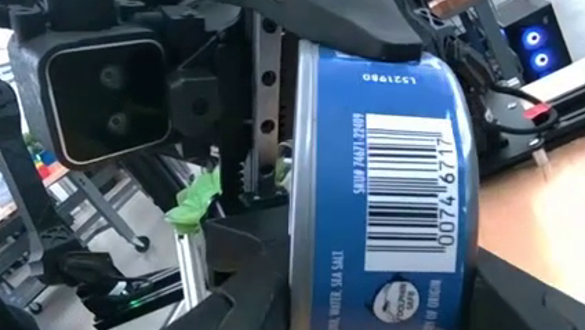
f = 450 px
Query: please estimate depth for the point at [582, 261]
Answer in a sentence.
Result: It's about 30.4 cm away.
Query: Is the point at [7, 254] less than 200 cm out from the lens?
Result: no
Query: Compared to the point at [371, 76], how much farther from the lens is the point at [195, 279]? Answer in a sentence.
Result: The point at [195, 279] is farther by 47.9 cm.
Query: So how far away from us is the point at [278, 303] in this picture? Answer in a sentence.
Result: The camera is 7.4 cm from the point at [278, 303].
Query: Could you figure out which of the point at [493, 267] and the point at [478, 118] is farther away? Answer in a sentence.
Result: The point at [478, 118] sits farther back.
